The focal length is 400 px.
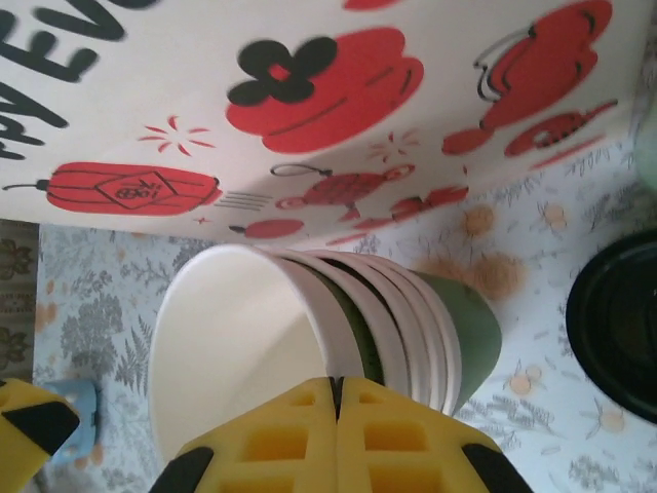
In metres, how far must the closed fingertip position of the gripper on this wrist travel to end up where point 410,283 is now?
0.070

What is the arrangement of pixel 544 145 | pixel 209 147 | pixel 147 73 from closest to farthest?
pixel 147 73
pixel 209 147
pixel 544 145

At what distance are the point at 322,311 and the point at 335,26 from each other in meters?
0.067

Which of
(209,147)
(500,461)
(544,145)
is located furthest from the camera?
(544,145)

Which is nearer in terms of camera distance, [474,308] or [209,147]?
[209,147]

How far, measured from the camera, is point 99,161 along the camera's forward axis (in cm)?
12.7

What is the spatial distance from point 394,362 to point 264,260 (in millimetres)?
48

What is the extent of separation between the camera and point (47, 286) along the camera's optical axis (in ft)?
1.956

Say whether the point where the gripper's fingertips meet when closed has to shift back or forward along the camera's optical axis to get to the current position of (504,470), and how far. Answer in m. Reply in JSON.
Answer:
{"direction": "back", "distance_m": 0.038}

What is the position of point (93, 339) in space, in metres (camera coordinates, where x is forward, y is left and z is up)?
(0.513, 0.307, -0.120)

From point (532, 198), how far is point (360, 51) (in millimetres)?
195

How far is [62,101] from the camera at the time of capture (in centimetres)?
9.6

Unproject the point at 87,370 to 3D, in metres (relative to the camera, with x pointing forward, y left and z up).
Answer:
(0.513, 0.315, -0.160)

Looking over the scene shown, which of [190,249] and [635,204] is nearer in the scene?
[635,204]

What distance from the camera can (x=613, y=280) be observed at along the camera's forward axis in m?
0.194

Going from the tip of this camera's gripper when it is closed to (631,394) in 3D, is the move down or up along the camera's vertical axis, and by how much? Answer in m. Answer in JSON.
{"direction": "down", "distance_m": 0.033}

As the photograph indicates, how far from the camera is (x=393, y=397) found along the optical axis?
0.257 feet

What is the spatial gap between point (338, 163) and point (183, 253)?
32.2 centimetres

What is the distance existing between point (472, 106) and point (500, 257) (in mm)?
144

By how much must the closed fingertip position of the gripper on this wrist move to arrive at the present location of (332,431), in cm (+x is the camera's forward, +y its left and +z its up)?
(-2.7, 0.1, 0.5)

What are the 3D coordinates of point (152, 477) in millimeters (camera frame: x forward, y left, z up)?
(424, 192, -247)

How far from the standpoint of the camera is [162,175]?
0.471ft

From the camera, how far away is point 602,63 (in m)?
0.139

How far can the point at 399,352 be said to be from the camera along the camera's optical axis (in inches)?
4.78

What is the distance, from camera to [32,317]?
0.662 meters

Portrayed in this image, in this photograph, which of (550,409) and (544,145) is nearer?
(544,145)

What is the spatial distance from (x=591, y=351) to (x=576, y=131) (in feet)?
0.361
